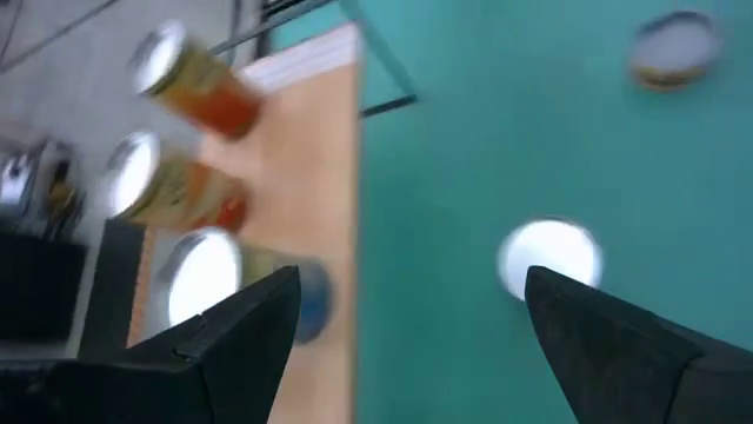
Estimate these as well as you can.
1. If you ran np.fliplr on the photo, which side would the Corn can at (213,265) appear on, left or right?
Right
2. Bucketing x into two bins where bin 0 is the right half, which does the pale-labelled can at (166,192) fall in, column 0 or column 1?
Column 1
